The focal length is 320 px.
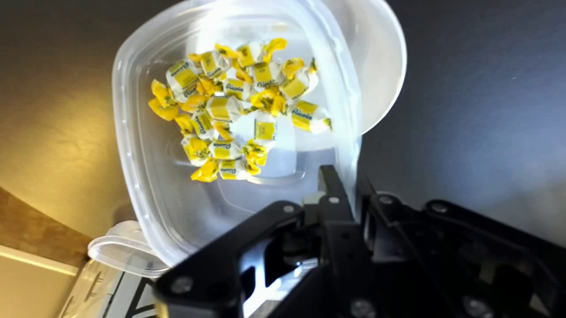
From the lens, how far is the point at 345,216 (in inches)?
4.56

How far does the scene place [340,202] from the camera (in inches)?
5.01

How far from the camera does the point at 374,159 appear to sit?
431 mm

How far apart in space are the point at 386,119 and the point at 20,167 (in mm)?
578

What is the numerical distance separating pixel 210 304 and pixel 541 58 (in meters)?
0.354

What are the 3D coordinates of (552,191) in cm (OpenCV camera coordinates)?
(36.3, 4.3, 44.3)

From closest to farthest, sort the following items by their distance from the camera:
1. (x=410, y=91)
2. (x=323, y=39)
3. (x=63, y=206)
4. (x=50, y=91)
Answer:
(x=323, y=39)
(x=410, y=91)
(x=50, y=91)
(x=63, y=206)

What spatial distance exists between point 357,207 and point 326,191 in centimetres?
1.7

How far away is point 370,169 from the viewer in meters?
0.447

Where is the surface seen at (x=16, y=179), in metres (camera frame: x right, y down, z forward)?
(-0.468, 0.033, 0.564)

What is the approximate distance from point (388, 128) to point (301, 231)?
29.5 cm

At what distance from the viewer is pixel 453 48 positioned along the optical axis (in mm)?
299

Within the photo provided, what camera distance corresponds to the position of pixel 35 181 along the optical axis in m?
0.562

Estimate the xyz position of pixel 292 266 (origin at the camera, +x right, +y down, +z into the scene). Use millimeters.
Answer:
(3, 41, 124)

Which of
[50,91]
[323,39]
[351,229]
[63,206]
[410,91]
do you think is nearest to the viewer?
[351,229]

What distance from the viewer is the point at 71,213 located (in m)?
0.647

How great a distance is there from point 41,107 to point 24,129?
2.71 inches

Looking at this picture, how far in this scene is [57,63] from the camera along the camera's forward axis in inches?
14.16

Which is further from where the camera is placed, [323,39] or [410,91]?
[410,91]

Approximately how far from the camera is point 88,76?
1.212 feet

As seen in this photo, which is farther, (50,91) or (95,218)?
(95,218)

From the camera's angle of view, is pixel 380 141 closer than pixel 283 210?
No
